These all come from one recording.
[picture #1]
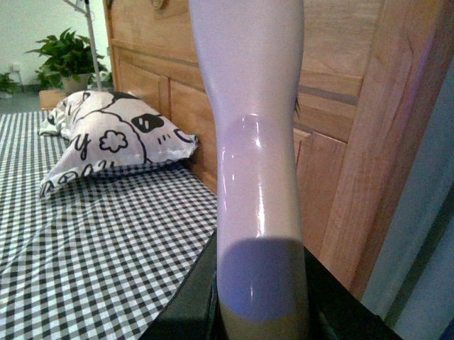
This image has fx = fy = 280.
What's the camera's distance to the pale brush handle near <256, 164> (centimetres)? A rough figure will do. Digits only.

8

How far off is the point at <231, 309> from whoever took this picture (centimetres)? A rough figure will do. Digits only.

7

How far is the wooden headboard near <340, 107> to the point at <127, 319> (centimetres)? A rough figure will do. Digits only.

42

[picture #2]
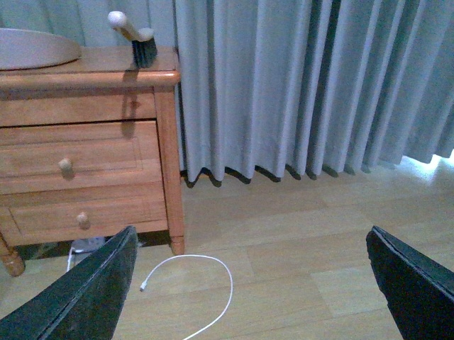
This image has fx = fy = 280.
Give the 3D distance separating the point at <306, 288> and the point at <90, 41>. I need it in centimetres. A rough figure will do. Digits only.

88

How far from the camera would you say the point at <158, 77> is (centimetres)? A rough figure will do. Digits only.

51

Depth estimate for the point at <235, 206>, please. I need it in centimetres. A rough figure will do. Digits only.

102

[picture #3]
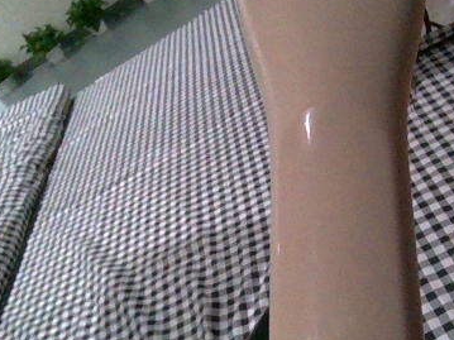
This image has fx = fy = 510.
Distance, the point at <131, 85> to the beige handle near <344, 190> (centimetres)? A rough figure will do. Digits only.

139

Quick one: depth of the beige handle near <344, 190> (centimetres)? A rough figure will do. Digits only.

8

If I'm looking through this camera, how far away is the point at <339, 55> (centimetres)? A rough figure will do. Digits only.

8

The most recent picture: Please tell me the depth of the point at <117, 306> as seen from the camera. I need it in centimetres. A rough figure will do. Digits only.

75

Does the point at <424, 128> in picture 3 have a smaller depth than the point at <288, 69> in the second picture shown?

Yes.

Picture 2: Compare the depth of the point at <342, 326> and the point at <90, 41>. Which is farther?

point at <90, 41>

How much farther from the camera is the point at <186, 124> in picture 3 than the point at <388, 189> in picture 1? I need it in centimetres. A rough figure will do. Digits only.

71

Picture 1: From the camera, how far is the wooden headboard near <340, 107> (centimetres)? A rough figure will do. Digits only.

38

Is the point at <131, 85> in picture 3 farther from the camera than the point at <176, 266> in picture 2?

Yes.

